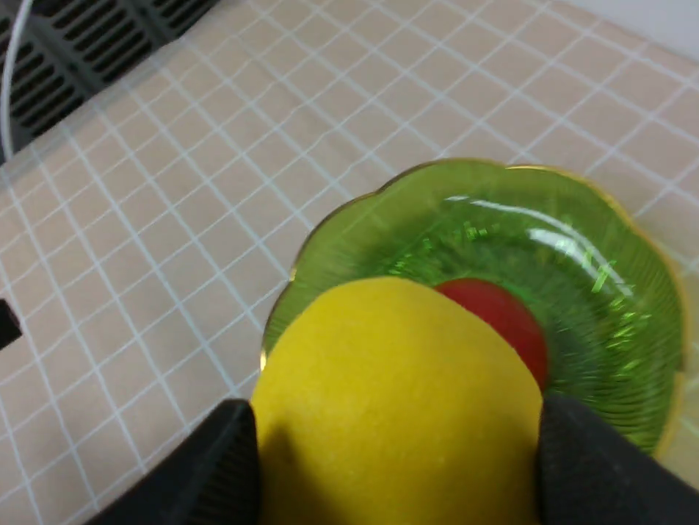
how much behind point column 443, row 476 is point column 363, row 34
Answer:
54.9 centimetres
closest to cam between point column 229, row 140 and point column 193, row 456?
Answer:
Point column 193, row 456
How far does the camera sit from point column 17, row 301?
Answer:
60.9 centimetres
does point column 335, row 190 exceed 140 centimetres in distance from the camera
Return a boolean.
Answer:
False
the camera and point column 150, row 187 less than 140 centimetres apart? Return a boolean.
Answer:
True
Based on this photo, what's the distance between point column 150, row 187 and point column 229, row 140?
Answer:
8.5 centimetres
